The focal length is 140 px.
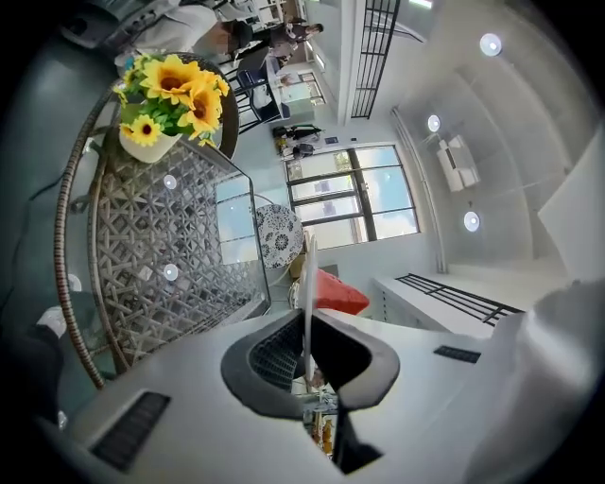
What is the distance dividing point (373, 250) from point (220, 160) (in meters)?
4.29

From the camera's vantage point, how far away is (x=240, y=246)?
485mm

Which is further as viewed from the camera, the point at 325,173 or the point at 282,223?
the point at 325,173

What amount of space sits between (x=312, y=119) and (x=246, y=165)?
358.2 cm

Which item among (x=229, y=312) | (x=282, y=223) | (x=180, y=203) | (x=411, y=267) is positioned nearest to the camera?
(x=180, y=203)

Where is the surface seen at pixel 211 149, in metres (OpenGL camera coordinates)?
(-0.286, 0.279, -0.352)

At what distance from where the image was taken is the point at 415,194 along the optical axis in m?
3.80

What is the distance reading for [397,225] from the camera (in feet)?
13.36

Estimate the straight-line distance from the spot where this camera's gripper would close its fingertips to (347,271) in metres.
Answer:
4.19

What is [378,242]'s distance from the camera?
3.95m

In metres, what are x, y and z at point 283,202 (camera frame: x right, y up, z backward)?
(-0.558, 1.003, -3.736)

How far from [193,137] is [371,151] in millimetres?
5585

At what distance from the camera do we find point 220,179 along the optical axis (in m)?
0.41

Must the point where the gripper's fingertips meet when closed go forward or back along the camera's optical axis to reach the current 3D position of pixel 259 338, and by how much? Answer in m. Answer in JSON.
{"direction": "back", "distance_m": 0.044}

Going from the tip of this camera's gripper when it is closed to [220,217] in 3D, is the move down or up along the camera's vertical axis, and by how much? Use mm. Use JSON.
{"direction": "up", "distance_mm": 121}

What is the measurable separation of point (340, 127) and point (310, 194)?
2.60m

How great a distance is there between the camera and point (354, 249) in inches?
158.25

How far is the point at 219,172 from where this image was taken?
15.99 inches

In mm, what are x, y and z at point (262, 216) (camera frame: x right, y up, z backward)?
(-254, 141, -846)

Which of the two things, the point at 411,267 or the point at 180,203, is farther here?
the point at 411,267

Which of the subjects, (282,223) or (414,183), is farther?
(414,183)

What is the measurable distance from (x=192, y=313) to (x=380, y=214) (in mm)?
4845

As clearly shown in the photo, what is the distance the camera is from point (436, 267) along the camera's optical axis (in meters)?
3.60

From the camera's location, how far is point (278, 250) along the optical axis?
0.86m

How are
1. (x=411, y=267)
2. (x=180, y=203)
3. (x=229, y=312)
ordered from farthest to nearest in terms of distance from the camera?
(x=411, y=267), (x=229, y=312), (x=180, y=203)

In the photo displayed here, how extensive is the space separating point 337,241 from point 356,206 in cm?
127.8

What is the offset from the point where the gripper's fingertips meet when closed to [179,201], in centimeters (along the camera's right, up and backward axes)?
(-28.6, 13.9, -14.3)
